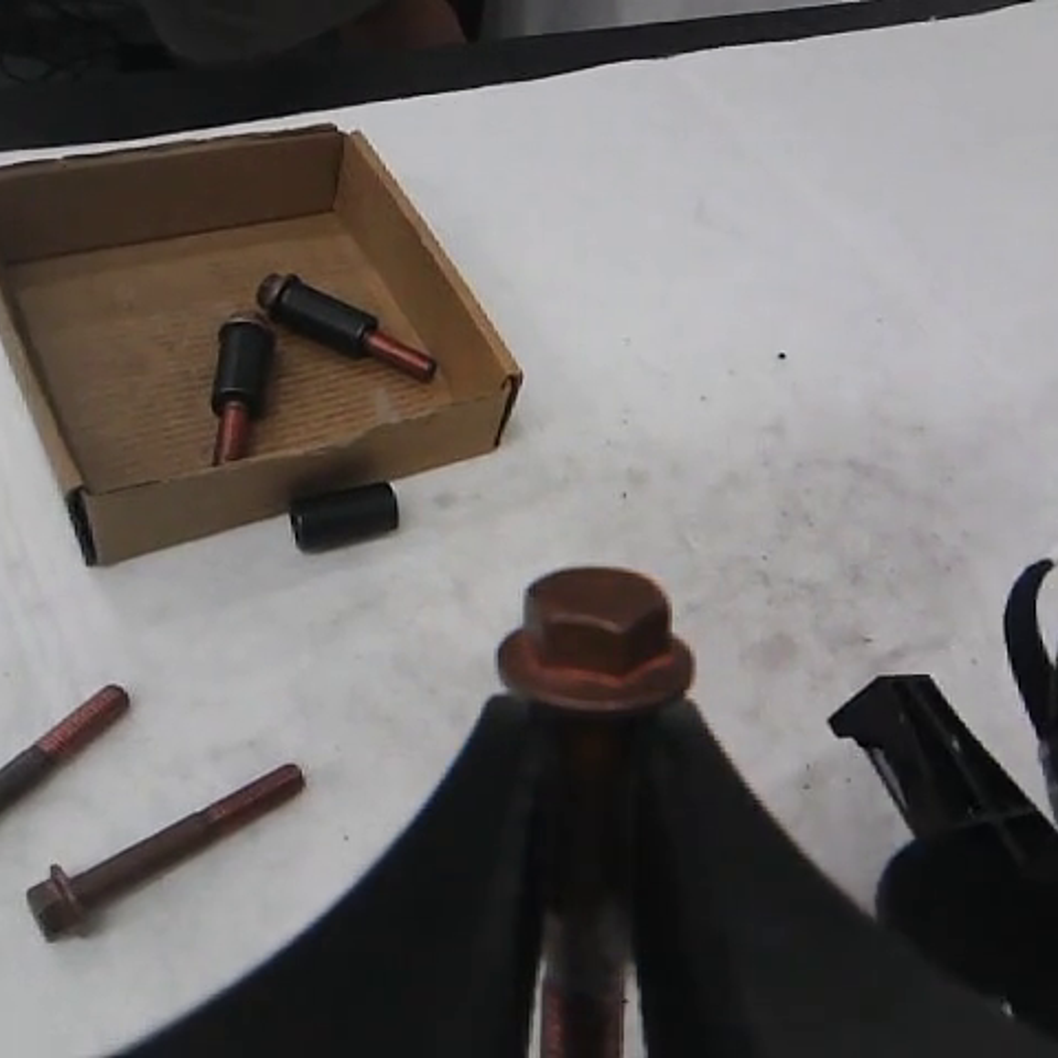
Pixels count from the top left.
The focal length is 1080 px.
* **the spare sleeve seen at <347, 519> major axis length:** 1.4 inches.
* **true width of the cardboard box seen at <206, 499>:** 6.2 inches.
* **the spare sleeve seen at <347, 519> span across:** 0.7 inches.
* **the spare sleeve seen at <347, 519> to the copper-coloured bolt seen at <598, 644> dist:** 10.7 inches.
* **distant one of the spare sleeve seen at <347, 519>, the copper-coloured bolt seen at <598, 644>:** The spare sleeve.
